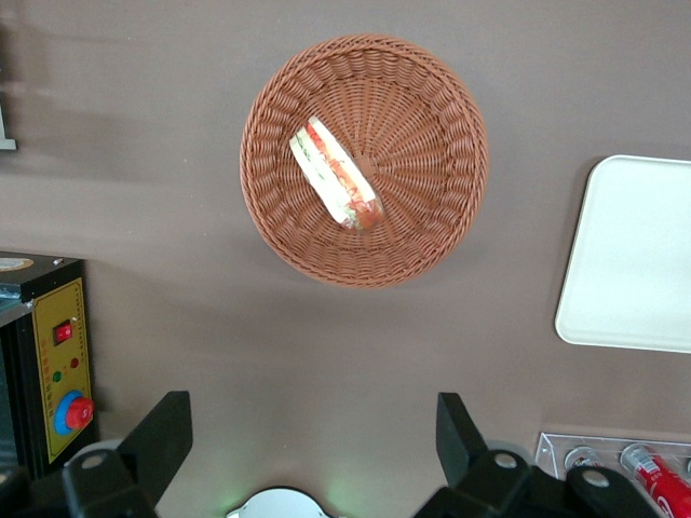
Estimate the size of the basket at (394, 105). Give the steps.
Real size ≈ 29.0 cm
Edges: (364, 35), (364, 286)
Size in the image = 286 - 35 = 251 px
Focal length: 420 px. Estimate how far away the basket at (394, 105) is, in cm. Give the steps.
Depth = focal length × real size / size in the image = 420 × 29.0 / 251 = 48.5 cm
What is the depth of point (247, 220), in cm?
56.9
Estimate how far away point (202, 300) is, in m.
0.601
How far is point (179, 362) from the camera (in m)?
0.628
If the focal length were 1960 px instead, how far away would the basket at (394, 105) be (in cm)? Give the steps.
Depth = focal length × real size / size in the image = 1960 × 29.0 / 251 = 226.5 cm
